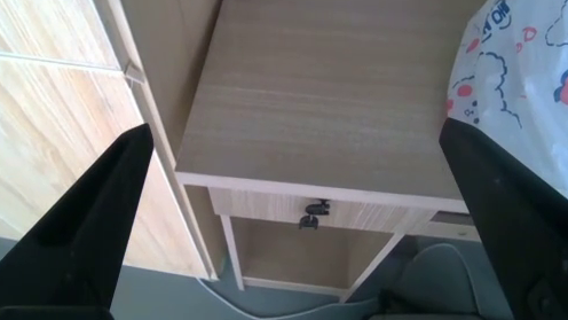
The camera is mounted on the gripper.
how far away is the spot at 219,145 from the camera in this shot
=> 45.0 cm.
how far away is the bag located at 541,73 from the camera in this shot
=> 36.2 cm.
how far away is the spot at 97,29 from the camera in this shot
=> 31.4 cm.
